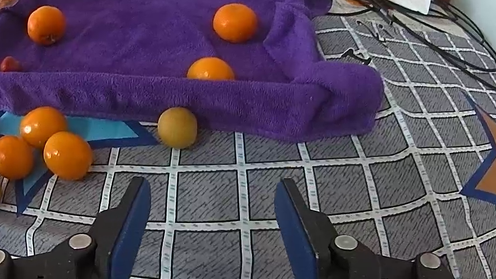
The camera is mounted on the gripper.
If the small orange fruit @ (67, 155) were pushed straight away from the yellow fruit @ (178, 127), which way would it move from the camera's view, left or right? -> left
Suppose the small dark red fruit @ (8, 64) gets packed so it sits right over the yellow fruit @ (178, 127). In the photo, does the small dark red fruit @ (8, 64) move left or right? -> right
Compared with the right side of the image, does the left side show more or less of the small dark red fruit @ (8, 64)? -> more
